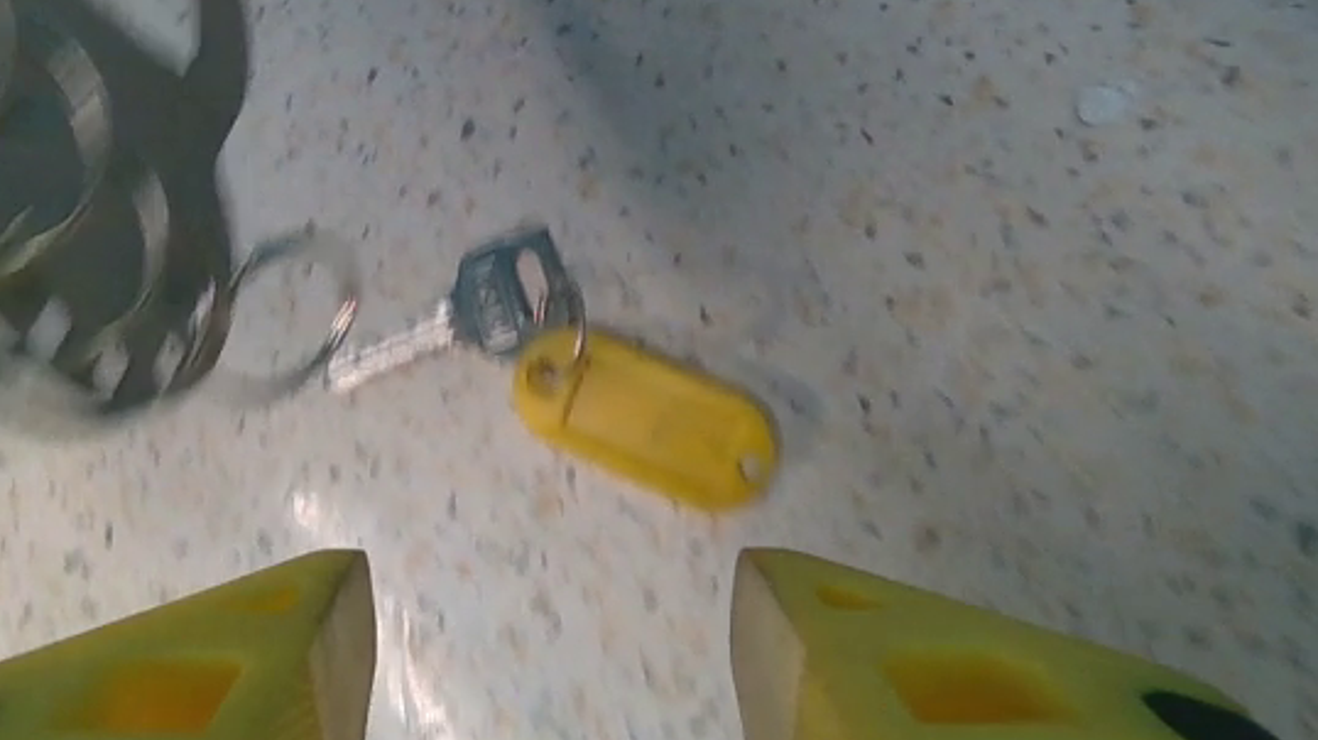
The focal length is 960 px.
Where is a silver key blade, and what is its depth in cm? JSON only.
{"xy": [363, 361], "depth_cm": 19.4}
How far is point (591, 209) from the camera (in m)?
0.187
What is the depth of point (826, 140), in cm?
17.6
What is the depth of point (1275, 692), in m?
0.135
